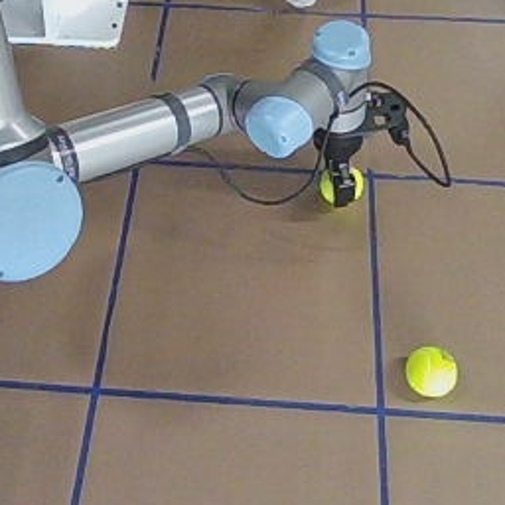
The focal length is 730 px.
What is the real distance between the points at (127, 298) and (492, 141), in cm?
69.1
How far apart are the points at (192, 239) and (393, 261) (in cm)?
31.8
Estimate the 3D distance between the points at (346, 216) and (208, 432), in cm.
41.4
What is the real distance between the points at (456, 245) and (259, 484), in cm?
48.3
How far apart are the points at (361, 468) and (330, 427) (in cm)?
6.6
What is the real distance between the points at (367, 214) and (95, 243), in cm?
44.4
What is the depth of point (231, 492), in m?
0.95
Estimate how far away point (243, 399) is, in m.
1.02
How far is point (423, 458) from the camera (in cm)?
97.4
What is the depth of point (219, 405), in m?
1.01
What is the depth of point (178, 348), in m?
1.06
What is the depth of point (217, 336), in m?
1.07
